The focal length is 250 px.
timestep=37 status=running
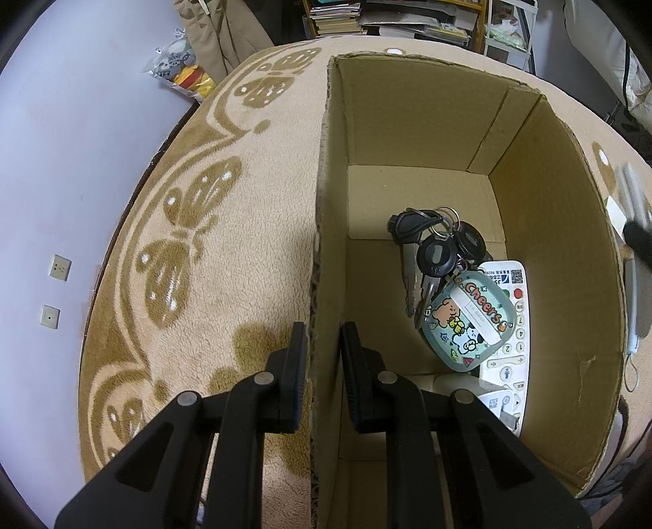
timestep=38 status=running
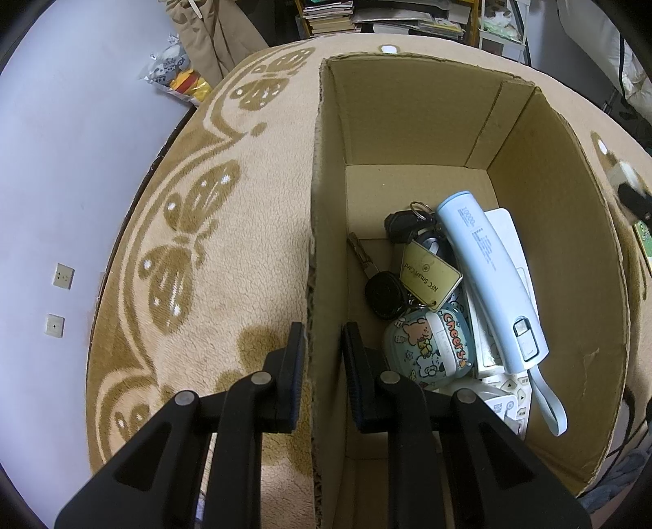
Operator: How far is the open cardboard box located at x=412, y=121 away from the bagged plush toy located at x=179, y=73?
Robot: 1075 millimeters
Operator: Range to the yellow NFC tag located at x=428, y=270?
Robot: 148 millimeters
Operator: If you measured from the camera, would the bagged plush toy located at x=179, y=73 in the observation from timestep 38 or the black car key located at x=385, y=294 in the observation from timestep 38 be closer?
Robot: the black car key
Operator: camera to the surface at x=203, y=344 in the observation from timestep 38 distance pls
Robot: 197 millimeters
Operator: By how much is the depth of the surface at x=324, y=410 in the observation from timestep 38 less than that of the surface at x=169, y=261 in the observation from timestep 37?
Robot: 157 millimeters
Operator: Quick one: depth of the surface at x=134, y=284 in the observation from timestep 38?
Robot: 244 millimeters
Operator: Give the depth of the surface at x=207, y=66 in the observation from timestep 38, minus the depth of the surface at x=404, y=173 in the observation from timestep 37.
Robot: 489 millimeters
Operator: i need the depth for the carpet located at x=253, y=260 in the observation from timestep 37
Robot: 204 millimeters
